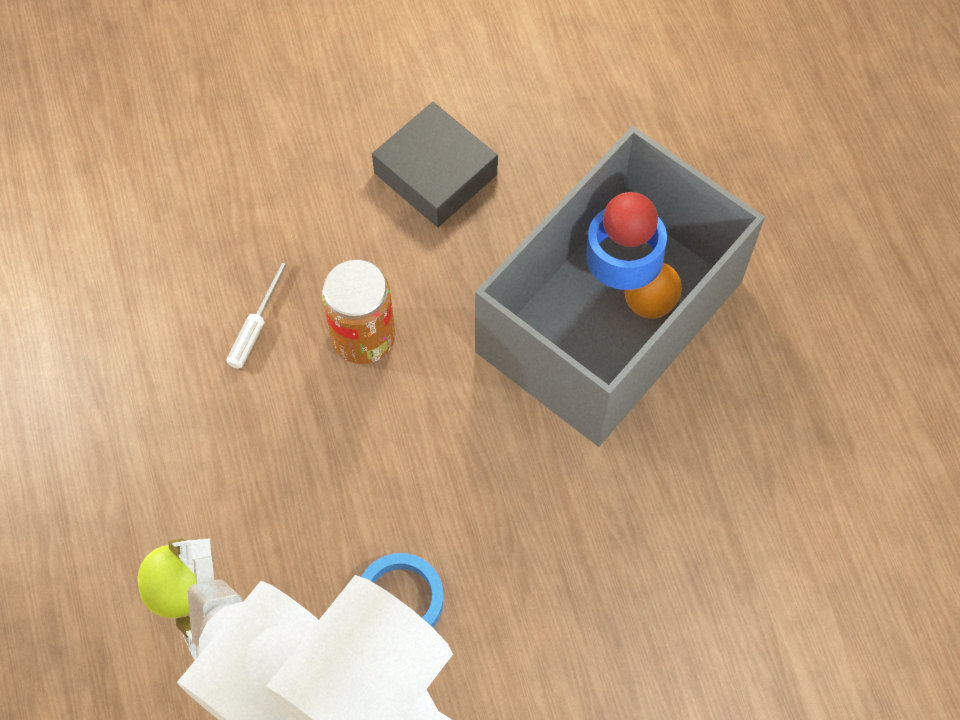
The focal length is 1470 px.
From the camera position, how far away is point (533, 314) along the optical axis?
189.1cm

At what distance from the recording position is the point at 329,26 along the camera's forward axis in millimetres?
2080

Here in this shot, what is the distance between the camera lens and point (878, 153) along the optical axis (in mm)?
1994

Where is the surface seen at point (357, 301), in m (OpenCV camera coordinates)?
(-0.145, -0.069, 1.746)

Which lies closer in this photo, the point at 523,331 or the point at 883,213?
the point at 523,331

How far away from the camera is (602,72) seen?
6.719ft

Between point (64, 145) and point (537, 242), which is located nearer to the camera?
point (537, 242)

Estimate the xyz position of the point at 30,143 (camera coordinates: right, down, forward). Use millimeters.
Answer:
(-610, -294, 2000)

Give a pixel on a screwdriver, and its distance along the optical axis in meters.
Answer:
(252, 328), 1.861 meters

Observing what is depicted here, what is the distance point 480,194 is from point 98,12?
0.618 metres

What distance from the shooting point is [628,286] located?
5.956ft

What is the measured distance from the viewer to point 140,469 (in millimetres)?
1808

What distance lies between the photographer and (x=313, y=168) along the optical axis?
6.509 feet

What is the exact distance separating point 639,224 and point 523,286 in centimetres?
17.0

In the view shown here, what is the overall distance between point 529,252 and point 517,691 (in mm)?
516

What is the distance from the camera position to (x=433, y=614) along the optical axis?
170.9 cm

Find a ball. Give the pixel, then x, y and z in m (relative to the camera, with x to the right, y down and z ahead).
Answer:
(630, 219), at (0.180, -0.168, 1.762)

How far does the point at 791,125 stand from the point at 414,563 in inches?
31.58
